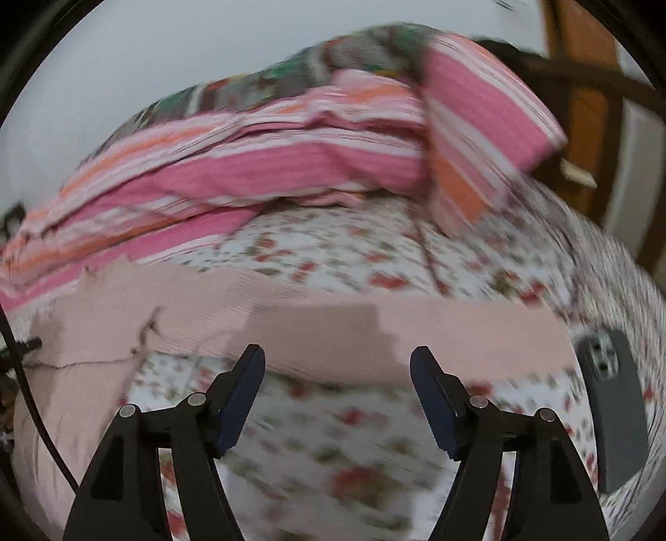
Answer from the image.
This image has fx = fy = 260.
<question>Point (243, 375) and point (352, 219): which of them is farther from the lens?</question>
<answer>point (352, 219)</answer>
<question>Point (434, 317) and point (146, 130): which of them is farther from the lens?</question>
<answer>point (146, 130)</answer>
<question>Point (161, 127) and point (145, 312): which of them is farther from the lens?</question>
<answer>point (161, 127)</answer>
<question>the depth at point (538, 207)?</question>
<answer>about 30.4cm</answer>
